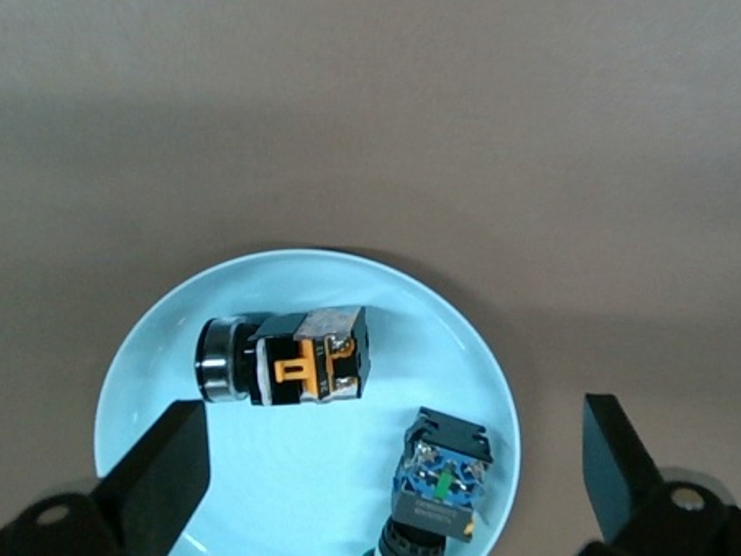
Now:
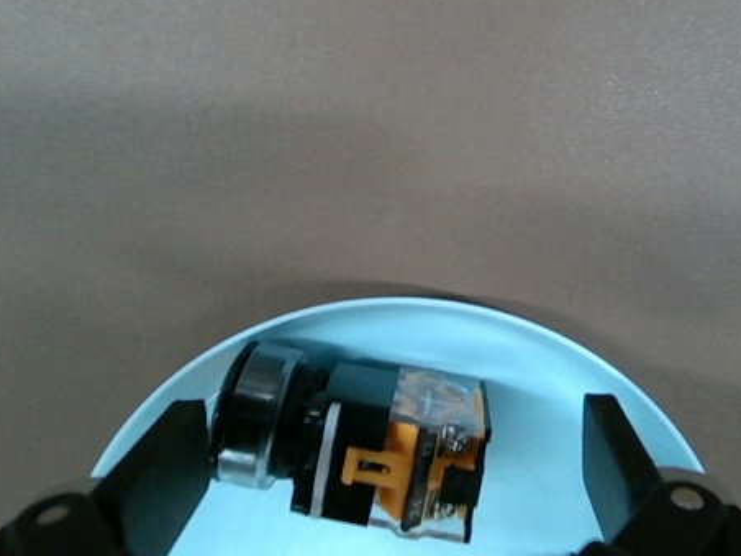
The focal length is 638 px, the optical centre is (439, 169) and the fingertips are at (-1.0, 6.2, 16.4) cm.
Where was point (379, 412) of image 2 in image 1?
[287, 337]
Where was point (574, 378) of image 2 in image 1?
[417, 300]
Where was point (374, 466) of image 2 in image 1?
[293, 368]
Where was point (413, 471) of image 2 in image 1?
[316, 365]
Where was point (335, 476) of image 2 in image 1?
[272, 379]
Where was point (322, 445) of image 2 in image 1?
[258, 363]
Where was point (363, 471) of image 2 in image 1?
[287, 373]
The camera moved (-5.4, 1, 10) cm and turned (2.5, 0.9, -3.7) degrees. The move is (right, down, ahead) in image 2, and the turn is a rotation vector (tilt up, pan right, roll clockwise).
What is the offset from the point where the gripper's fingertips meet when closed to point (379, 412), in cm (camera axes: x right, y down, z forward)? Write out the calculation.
Same point in image 1: (287, 337)
Lens distortion: small
Without the rotation = (287, 337) rotated by (-2.5, -0.9, 3.7) degrees = (263, 357)
Shift in x = 263 - 379 = -116 px
Pixels from centre = 263 - 439 = -176 px
Depth = (focal length * move right - pixels from centre * move ahead) / shift = (638 * (-5.4) - (-176) * 10) / (-116) = (-3445.2 - (-1760)) / (-116) = -1685.2 / (-116) = 14.5 cm
Right of the camera = (x - centre x) * depth / focal length = (379 - 439) * 14.5 / 638 = -1.4 cm
Down from the camera = (y - centre y) * depth / focal length = (412 - 169) * 14.5 / 638 = 5.5 cm
Offset = (right, down, depth) - fingertips = (-1.4, 5.5, 14.5) - (-1.0, 6.2, 16.4) = (-0.4, -0.7, -1.9) cm
Is that point where the fingertips would close? yes
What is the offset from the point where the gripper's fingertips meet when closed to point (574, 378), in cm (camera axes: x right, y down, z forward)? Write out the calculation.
Same point in image 1: (417, 300)
Lens distortion: small
Without the rotation = (417, 300) rotated by (-2.5, -0.9, 3.7) degrees = (397, 327)
Shift in x = 397 - 574 = -177 px
Pixels from centre = 397 - 439 = -42 px
Depth = (focal length * move right - pixels from centre * move ahead) / shift = (638 * (-5.4) - (-42) * 10) / (-177) = (-3445.2 - (-420)) / (-177) = -3025.2 / (-177) = 17.1 cm
Right of the camera = (x - centre x) * depth / focal length = (574 - 439) * 17.1 / 638 = 3.6 cm
Down from the camera = (y - centre y) * depth / focal length = (378 - 169) * 17.1 / 638 = 5.6 cm
Offset = (right, down, depth) - fingertips = (3.6, 5.6, 17.1) - (-1.0, 6.2, 16.4) = (4.6, -0.6, 0.7) cm
Is that point where the fingertips would close? maybe
